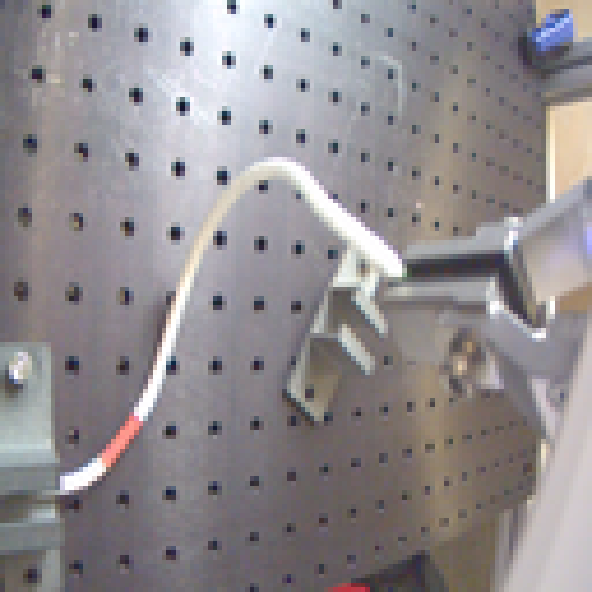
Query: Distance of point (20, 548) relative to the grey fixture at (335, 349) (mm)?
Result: 177 mm.
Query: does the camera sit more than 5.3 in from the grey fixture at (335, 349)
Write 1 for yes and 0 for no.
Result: 1
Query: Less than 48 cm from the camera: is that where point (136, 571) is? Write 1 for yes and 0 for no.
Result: 1
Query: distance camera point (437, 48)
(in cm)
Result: 35.3 cm.
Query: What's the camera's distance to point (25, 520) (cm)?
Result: 17.6 cm.
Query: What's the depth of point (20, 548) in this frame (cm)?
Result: 16.9 cm.
